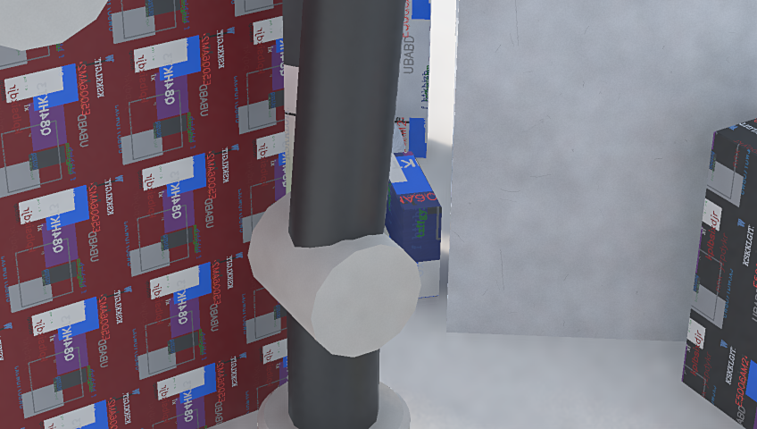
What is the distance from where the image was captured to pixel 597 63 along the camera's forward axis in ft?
3.088

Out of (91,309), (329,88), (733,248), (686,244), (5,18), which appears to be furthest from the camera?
(686,244)

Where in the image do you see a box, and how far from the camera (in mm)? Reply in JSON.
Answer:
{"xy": [415, 219], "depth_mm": 1044}

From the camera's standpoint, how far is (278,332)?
0.947 m

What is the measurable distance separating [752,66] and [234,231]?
32.0cm

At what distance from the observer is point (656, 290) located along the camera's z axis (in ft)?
3.338

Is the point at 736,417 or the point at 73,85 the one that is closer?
the point at 73,85

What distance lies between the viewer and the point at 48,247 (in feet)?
2.732

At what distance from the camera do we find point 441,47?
1.441 metres

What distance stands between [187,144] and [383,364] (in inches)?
9.08

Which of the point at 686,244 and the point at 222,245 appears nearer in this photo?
the point at 222,245

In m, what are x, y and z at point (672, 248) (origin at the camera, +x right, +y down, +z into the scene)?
(0.185, 0.021, 1.001)

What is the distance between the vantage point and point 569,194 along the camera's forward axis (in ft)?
3.235

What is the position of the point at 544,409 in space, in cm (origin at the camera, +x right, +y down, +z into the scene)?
(10.2, 11.9, 97.0)

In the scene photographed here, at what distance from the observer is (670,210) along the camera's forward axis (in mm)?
988

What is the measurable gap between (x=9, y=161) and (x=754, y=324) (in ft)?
1.418

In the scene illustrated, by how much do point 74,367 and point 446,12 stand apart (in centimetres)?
73.4

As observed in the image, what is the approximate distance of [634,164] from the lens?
3.194ft
